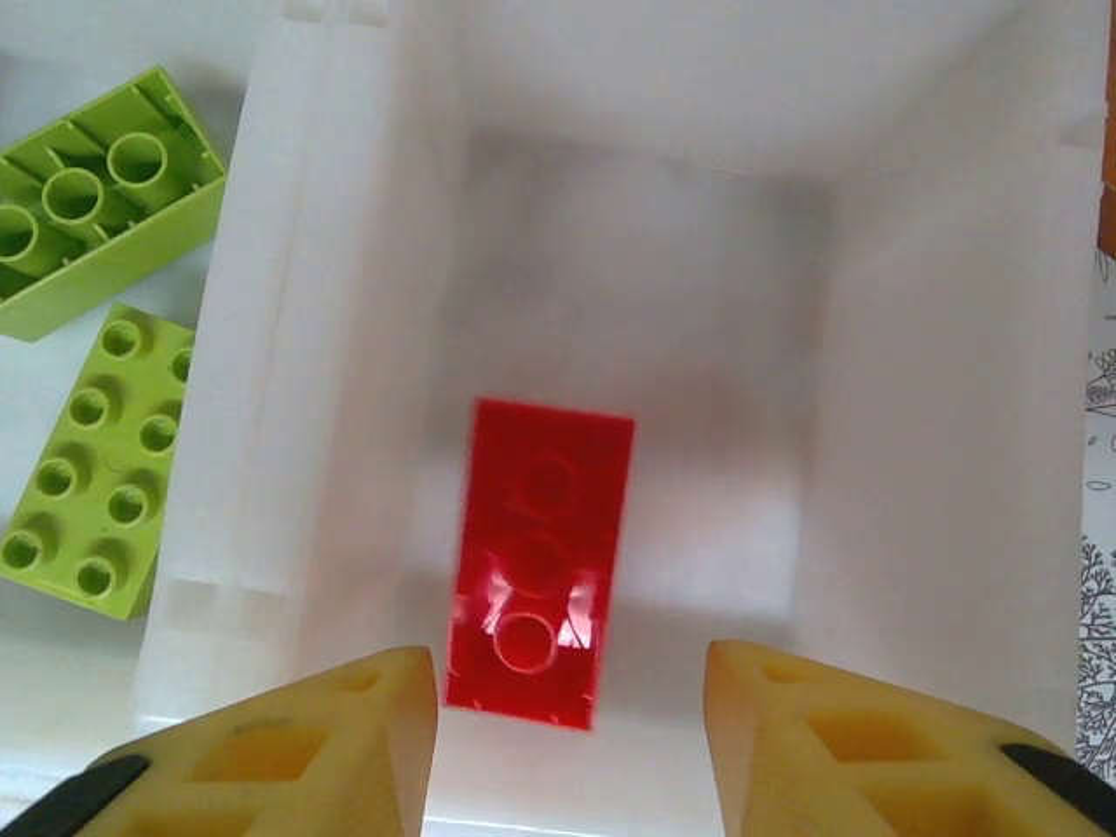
would the red lego be more than 5 cm across
(Y/N) N
What is the length of the red lego at its widest or tallest, whichever is longer? A rough figure will do. Tell me briefly. I make the red lego about 5 cm.
